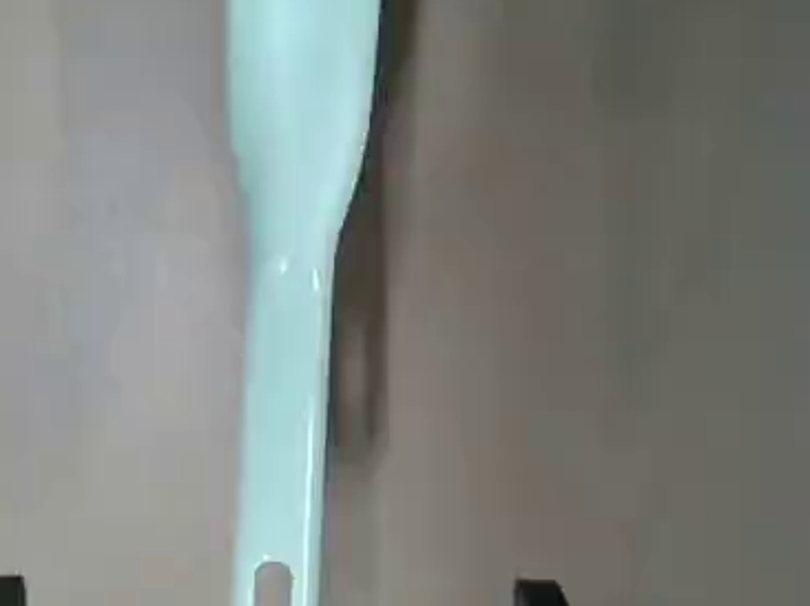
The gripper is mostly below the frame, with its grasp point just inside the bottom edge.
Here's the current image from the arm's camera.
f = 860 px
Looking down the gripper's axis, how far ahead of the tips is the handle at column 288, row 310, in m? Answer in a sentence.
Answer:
The approach-axis offset between the TCP and the handle at column 288, row 310 is 0.075 metres.
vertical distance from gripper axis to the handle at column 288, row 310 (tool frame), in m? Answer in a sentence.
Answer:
Relative to where the jaws point in the wrist view, the handle at column 288, row 310 is 0.043 metres up.
